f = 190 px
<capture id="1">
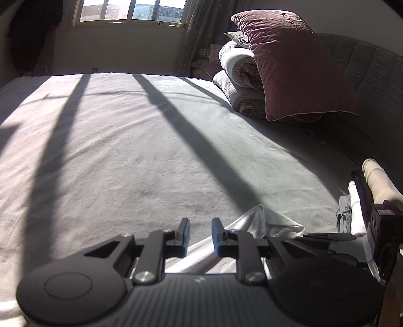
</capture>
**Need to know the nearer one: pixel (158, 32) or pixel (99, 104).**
Should be pixel (99, 104).

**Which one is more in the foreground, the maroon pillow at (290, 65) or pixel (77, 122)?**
Going with pixel (77, 122).

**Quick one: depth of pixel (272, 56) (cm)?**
55.8 cm from the camera.

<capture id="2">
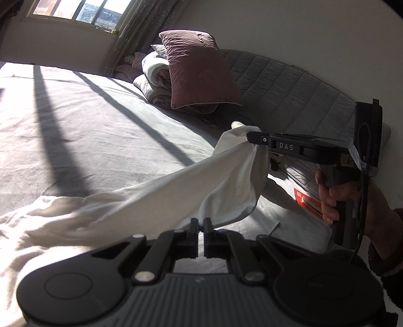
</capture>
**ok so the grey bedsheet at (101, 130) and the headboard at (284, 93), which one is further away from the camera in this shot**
That would be the headboard.

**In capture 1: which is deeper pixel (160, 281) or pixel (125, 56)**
I'd go with pixel (125, 56).

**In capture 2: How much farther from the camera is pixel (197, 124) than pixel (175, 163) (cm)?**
Pixel (197, 124) sits 52.3 cm further back.

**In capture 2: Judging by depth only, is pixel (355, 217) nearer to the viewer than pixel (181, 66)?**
Yep

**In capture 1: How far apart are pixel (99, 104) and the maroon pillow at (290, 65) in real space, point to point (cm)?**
Estimated: 68.9 cm.

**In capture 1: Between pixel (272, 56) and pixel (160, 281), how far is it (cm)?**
Around 75.5 cm, point to point.

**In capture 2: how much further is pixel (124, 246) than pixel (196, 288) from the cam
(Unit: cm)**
Pixel (124, 246) is 2.9 cm farther back.

